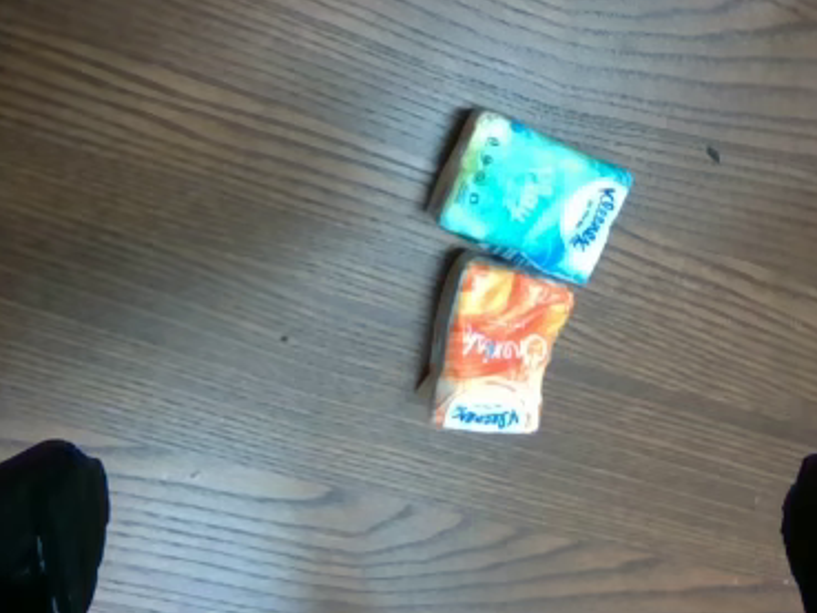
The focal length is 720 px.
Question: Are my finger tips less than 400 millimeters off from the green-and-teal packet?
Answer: yes

